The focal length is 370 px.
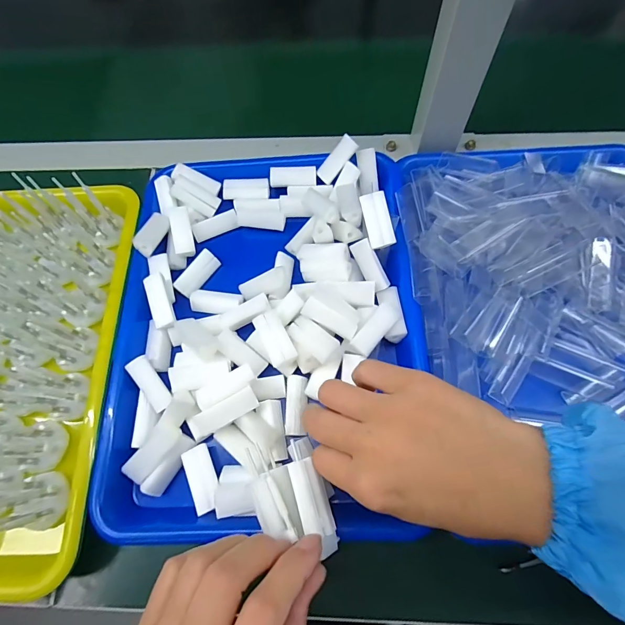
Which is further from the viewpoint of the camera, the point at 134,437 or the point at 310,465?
the point at 134,437

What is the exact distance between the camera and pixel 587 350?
292mm

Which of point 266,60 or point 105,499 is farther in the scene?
point 266,60

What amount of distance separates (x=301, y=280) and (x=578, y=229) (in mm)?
226

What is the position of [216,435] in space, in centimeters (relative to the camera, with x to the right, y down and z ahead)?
(-7.4, 9.4, 28.4)

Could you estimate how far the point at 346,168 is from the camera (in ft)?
1.145

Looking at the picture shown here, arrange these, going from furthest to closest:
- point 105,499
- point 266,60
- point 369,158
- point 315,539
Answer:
1. point 266,60
2. point 369,158
3. point 105,499
4. point 315,539

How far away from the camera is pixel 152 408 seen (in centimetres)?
29.4

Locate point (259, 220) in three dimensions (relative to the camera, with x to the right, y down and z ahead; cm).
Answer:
(-5.1, -8.9, 35.7)

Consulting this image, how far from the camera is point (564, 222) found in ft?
0.953

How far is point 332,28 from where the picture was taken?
4.044 ft

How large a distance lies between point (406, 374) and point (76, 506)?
245mm

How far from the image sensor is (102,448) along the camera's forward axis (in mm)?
278

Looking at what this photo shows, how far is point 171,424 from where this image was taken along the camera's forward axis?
0.282 metres

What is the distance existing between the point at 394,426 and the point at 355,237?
17.2 centimetres

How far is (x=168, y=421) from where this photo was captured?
0.281m

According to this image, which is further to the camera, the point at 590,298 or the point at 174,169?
the point at 174,169

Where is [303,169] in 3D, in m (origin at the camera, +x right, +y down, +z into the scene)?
(-0.009, -0.141, 0.365)

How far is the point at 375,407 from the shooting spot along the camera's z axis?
212mm

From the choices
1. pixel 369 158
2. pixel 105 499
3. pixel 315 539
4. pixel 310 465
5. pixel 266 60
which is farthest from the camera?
pixel 266 60

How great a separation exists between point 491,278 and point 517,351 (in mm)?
62

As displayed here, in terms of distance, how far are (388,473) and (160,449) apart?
0.574 ft

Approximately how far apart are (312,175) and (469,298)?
0.188 metres
